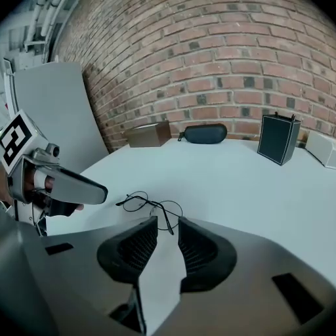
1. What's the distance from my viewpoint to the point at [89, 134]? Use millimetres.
606 millimetres
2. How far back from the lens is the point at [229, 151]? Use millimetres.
287 millimetres
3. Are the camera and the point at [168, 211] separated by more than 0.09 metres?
yes
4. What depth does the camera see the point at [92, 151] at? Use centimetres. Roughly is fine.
65 centimetres
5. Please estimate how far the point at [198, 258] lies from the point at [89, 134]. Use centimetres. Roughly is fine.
88 centimetres
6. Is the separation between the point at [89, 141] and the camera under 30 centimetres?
no
